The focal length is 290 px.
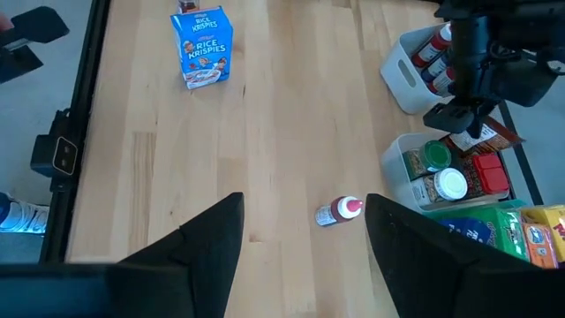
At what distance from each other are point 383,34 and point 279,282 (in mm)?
543

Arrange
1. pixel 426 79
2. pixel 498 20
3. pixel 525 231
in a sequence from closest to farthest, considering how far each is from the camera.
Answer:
pixel 498 20, pixel 525 231, pixel 426 79

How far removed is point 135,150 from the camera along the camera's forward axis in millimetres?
430

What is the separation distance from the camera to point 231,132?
472mm

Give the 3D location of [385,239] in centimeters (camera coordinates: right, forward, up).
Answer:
(3.3, 9.0, -2.6)

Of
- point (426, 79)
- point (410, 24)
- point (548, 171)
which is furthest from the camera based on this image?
point (548, 171)

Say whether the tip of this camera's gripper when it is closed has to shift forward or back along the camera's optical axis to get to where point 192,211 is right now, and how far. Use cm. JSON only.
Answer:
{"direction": "forward", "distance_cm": 31.0}

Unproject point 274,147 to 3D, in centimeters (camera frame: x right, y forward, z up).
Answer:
(-1.2, 47.9, 1.5)

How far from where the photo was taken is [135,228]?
395 mm

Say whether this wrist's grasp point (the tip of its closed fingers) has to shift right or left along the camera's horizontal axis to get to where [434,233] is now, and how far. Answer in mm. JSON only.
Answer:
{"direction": "right", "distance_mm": 28}

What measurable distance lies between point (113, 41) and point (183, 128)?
0.198m

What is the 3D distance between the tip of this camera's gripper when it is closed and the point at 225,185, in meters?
0.347

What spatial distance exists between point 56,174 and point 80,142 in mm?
62

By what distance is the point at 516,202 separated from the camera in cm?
45.1

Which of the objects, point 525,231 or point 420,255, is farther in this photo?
point 525,231

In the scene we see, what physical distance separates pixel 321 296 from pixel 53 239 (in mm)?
372

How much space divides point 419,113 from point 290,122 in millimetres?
272

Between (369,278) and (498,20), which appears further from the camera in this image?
(369,278)

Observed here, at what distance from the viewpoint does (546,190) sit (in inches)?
65.71

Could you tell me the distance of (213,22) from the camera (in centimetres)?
38.2

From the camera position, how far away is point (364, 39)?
604mm

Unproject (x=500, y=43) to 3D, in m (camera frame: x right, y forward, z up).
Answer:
(0.265, 0.341, 0.136)

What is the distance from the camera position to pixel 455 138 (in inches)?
18.83

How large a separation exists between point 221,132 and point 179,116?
71mm

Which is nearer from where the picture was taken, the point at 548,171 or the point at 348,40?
the point at 348,40

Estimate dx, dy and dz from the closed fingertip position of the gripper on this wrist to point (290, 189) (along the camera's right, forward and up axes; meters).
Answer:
(0.005, 0.353, -0.034)

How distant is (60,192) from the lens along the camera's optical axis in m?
0.386
